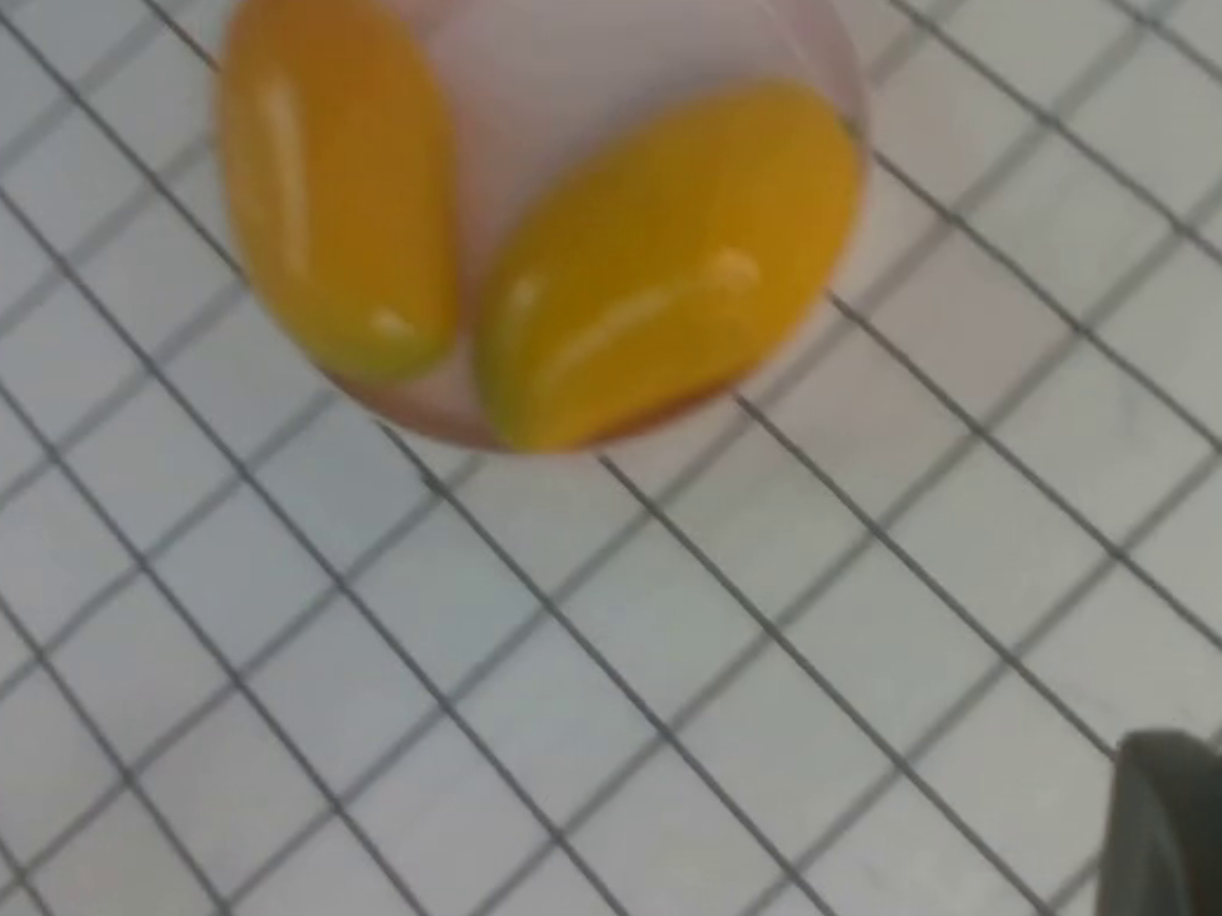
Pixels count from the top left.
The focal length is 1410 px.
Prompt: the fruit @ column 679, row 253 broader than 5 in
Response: Nope

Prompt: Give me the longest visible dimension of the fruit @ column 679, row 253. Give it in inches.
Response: 4.6 in

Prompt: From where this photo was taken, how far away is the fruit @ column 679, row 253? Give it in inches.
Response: 14.2 in

